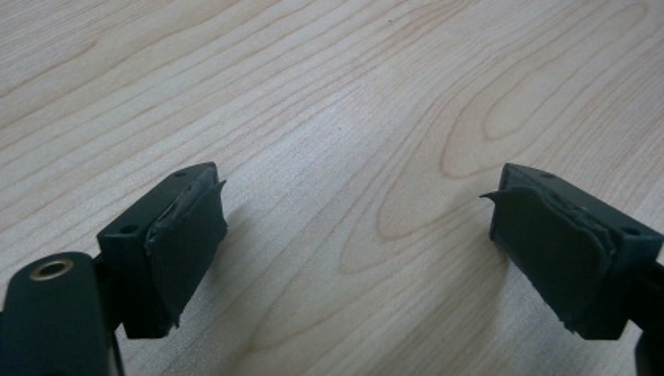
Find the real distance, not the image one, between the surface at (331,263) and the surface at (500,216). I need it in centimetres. 4.8
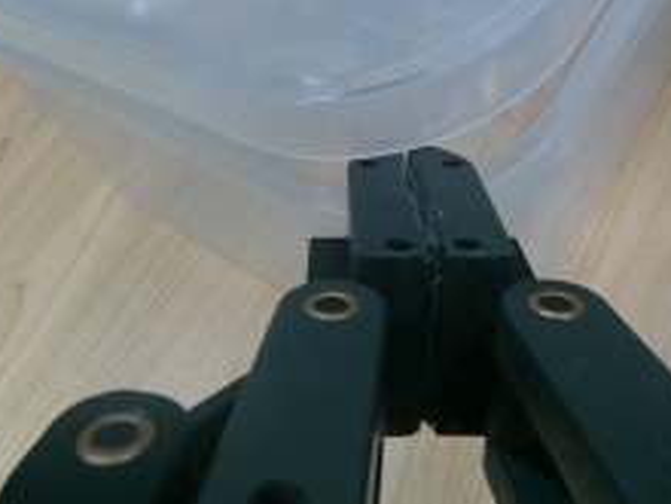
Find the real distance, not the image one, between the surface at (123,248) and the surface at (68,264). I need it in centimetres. 2.2
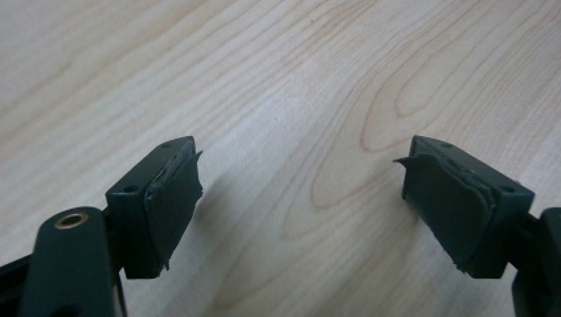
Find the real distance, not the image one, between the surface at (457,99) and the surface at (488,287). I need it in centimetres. 7.1
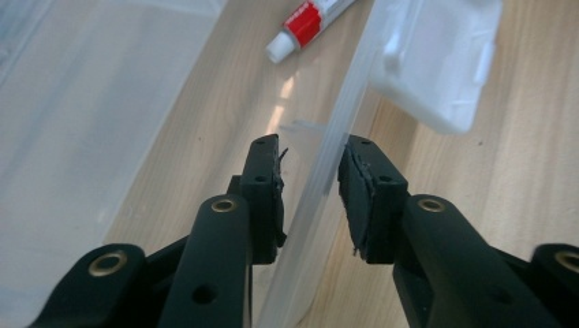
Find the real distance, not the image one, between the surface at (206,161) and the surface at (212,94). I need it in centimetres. 5.4
